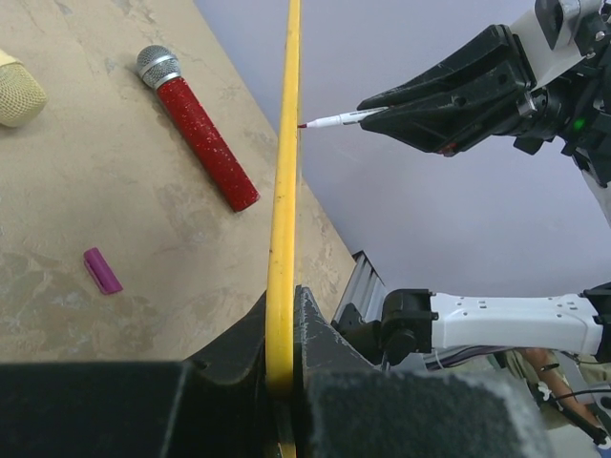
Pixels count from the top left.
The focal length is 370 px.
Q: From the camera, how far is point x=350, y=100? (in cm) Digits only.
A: 72.0
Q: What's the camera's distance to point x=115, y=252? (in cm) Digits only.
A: 33.0
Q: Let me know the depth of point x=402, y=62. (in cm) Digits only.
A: 67.4
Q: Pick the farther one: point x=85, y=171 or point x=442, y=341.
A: point x=442, y=341
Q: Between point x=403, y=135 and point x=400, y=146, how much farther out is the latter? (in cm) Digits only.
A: 38.5
